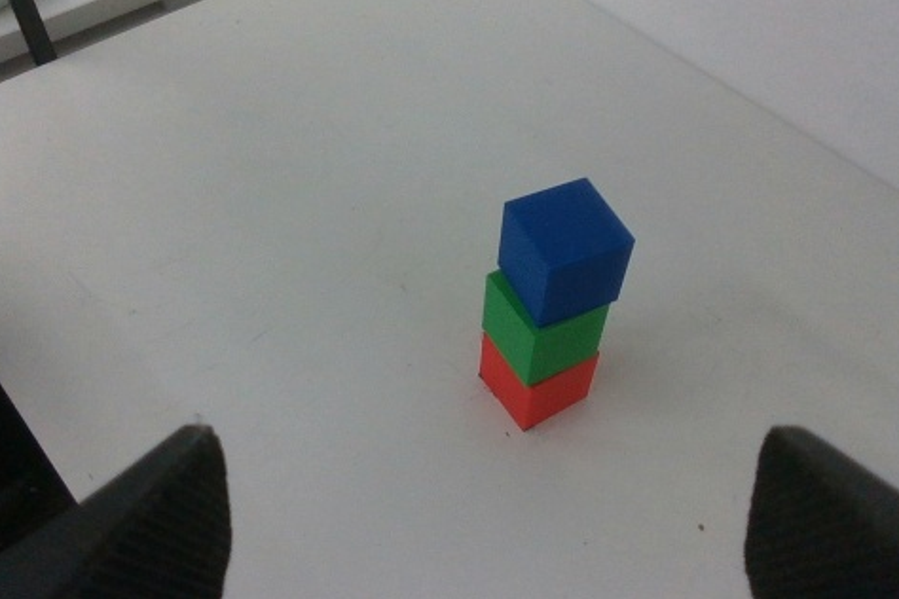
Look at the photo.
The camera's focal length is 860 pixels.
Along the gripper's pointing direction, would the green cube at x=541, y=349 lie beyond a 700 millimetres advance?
nope
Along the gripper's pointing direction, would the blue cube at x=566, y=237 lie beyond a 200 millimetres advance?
yep
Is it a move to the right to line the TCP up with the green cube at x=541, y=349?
yep
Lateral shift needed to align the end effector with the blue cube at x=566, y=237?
Roughly 53 millimetres right for the blue cube at x=566, y=237.
